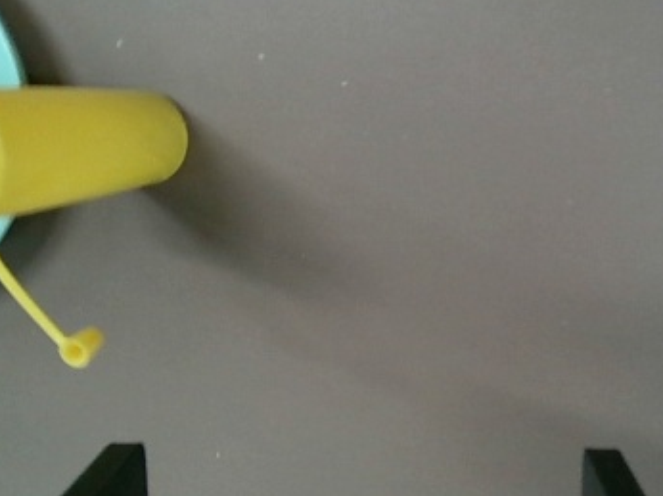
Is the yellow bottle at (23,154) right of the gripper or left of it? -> Looks like left.
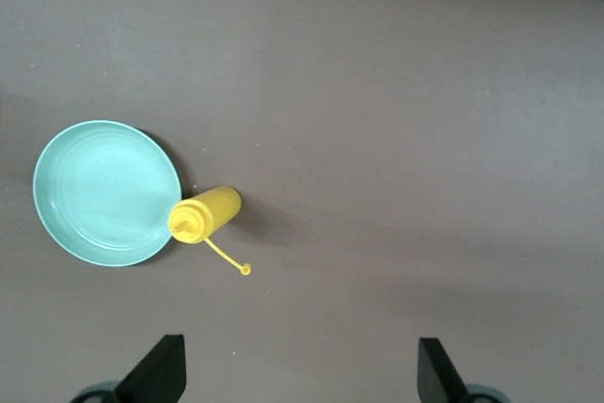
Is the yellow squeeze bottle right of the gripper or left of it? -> Looks like left.
